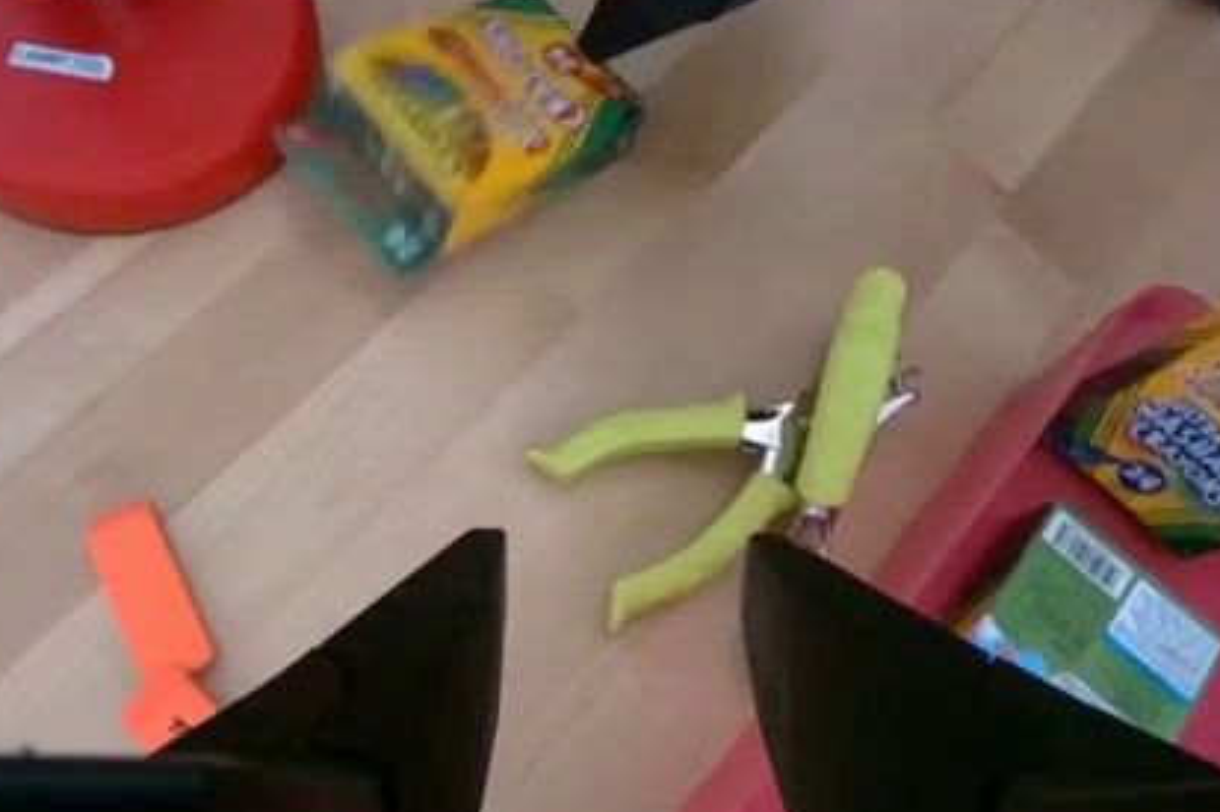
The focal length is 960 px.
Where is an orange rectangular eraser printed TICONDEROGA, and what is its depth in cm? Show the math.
Position in the image: (131, 556)
Opposite edges: (113, 511), (180, 669)
Size in pixels = sqrt((180 - 113)^2 + (669 - 511)^2) = 172 px
Actual size ≈ 5.3 cm
Depth = focal length * actual size / size in pixels = 960 * 5.3 / 172 = 29.6 cm
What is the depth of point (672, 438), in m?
0.323
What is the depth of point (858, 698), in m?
0.076
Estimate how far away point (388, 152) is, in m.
0.327
